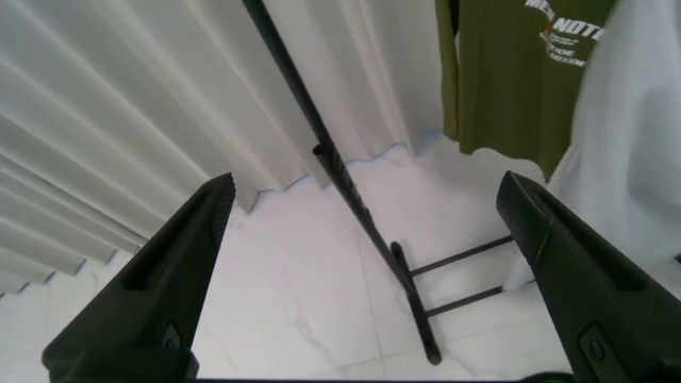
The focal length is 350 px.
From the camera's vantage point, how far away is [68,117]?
1.116 m

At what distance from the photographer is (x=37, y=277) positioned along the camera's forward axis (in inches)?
70.21

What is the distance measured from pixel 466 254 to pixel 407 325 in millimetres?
301

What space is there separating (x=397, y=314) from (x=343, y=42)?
0.907 m

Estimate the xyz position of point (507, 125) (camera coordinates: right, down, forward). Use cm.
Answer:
(34.2, -13.9, 69.6)

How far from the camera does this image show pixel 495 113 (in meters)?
0.687

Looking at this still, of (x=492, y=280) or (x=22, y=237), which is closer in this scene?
(x=492, y=280)

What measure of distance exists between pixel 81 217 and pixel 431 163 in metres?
1.498

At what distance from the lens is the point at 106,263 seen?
1.759 metres

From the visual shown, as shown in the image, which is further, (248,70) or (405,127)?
(405,127)

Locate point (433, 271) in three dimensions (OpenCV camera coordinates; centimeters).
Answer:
(32.0, 26.3, 115.9)

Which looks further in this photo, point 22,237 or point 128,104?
point 22,237

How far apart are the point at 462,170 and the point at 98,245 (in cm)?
171.2

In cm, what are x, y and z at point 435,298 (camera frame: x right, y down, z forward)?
(31.3, 33.8, 110.8)

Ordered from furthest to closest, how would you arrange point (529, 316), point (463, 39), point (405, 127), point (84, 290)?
point (84, 290) > point (405, 127) > point (529, 316) > point (463, 39)

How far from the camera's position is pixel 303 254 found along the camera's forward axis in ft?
4.558

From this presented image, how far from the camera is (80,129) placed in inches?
45.31

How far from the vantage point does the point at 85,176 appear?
1307mm

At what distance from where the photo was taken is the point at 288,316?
1.261 meters

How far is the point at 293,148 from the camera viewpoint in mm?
1370

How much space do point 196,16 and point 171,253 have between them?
3.361 feet

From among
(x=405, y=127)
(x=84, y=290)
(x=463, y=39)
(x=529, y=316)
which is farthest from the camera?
(x=84, y=290)

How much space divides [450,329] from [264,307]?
68.2 centimetres
